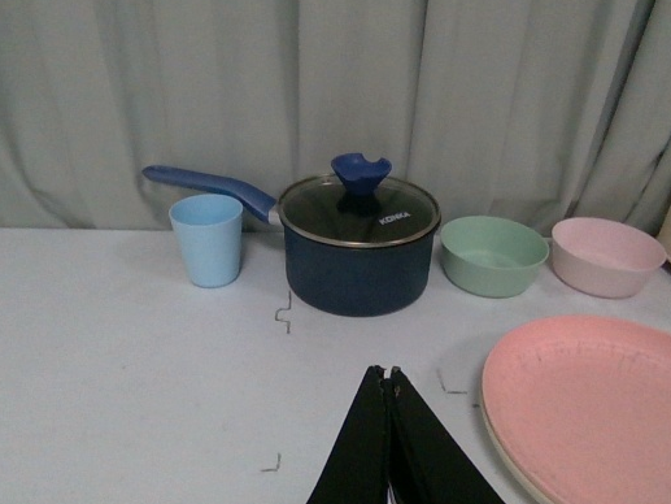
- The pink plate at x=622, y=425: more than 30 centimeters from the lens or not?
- yes
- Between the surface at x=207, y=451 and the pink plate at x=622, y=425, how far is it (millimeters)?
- ~324 millimeters
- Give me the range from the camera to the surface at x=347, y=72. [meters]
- ~0.539 meters
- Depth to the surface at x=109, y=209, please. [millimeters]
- ~639 millimeters
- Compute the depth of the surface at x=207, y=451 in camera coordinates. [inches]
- ~15.2 inches
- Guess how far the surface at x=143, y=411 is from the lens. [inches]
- ~16.5 inches
